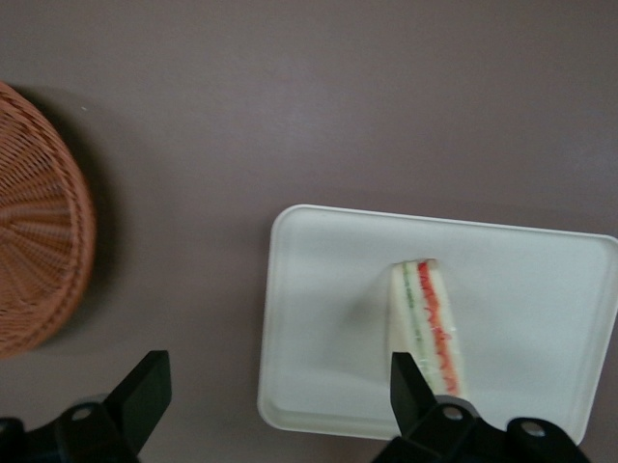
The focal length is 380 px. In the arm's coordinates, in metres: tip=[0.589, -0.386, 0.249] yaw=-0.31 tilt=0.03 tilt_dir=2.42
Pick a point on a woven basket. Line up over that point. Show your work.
Woven basket: at (45, 206)
Spot straight below the gripper: (305, 250)
Gap right in the image ≈ -0.269 m
Gap up in the image ≈ 0.050 m
Image right, in the arm's axes = (cos(yaw), sin(yaw)) = (cos(-0.31), sin(-0.31)) = (0.952, -0.305)
Image up, in the arm's axes = (-sin(yaw), cos(yaw)) = (0.305, 0.952)
Move = gap right × image right + gap up × image up = -0.269 × (0.952, -0.305) + 0.050 × (0.305, 0.952) = (-0.241, 0.130) m
Target = tip + move = (0.589, -0.386) + (-0.241, 0.130) = (0.348, -0.256) m
Length of the move = √((-0.241)² + 0.130²) = 0.274 m
Lined up before the move (within 0.02 m)? 0.274 ≥ 0.02, so no
